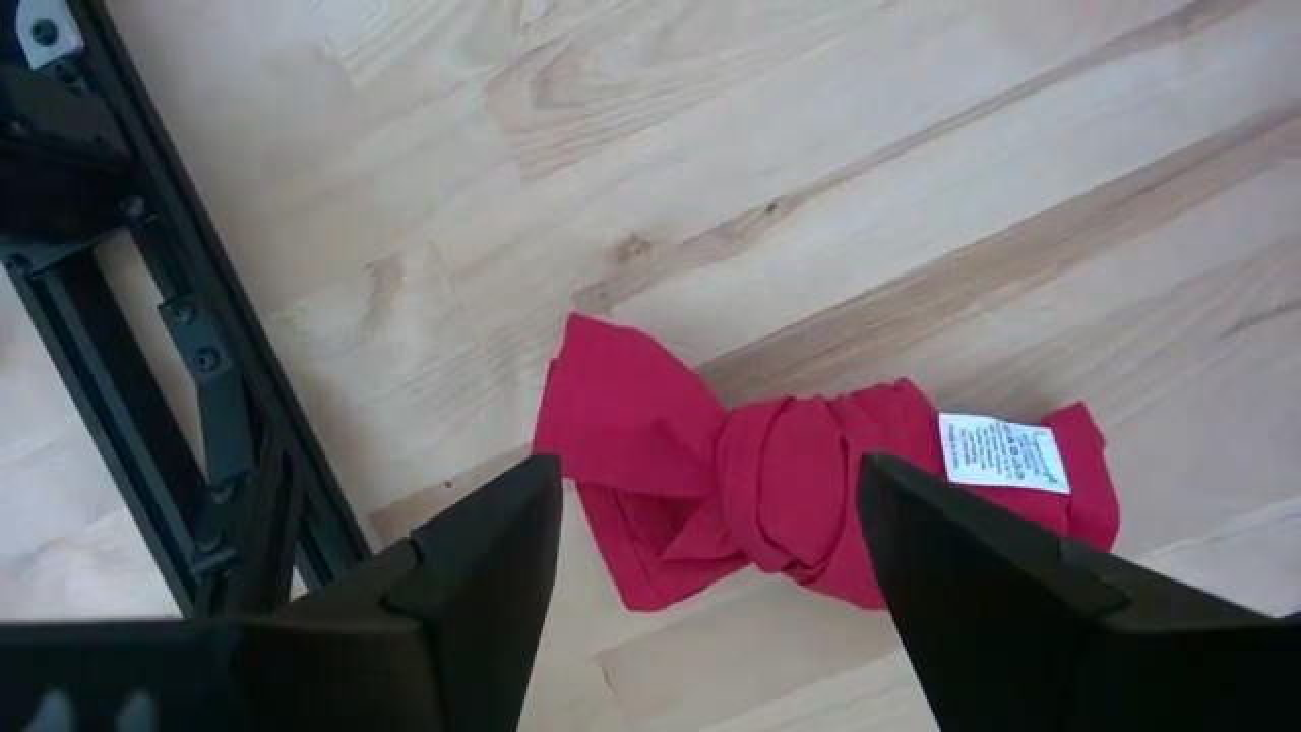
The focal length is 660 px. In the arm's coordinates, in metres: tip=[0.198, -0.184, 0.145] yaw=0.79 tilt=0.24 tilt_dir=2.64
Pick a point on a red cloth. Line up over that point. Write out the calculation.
Red cloth: at (816, 489)
Spot straight below the gripper: (710, 383)
Offset right in the picture ~ 0.035 m
Offset up in the picture ~ -0.033 m
Picture right, in the arm's axes = (cos(yaw), sin(yaw)) = (cos(0.79), sin(0.79)) = (0.704, 0.710)
Picture up, in the arm's axes = (-sin(yaw), cos(yaw)) = (-0.710, 0.704)
Move = offset right * picture right + offset up * picture up = 0.035 * (0.704, 0.710) + (-0.033) * (-0.710, 0.704) = (0.048, 0.002) m
New position = tip + move = (0.198, -0.184) + (0.048, 0.002) = (0.246, -0.182) m
Distance to move = sqrt(0.048**2 + 0.002**2) = 0.048 m
Lined up before moving (within 0.02 m)? 0.048 >= 0.02, so no
